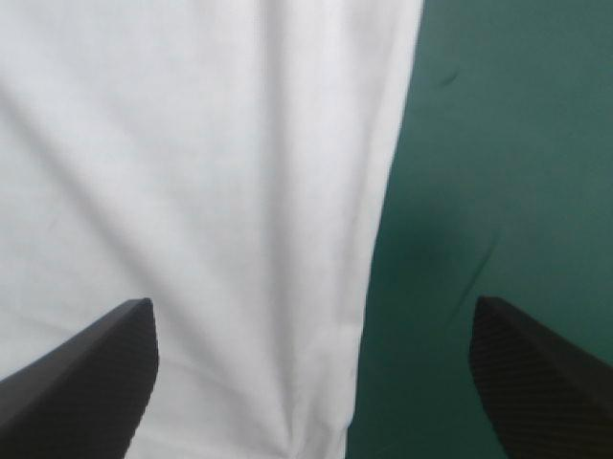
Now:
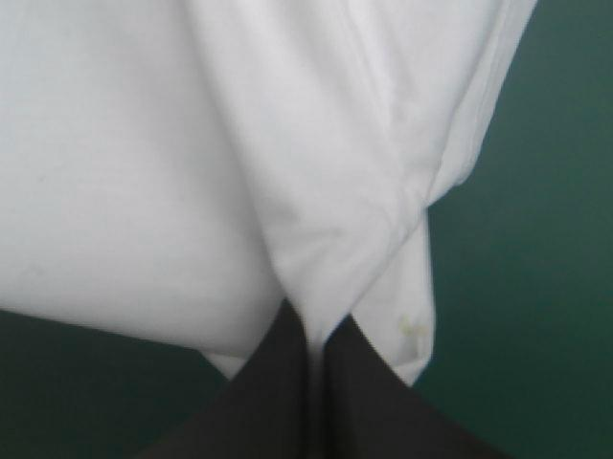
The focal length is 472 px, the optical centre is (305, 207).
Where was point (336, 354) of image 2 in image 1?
on the gripper
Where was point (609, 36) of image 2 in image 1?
out of view
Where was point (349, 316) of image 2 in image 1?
on the gripper
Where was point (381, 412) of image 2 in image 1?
on the gripper
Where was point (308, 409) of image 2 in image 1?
on the gripper
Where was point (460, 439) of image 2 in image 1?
on the gripper
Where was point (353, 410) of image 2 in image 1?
on the gripper
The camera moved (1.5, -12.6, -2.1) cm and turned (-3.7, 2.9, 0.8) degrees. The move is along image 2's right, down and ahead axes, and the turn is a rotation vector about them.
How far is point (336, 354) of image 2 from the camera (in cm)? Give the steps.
Same point in image 1: it moves with the camera, so can't triangulate
Depth by eye: about 9.0 cm
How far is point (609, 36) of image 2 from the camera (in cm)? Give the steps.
Same point in image 1: out of view, so can't triangulate
Depth by eye: about 18.2 cm
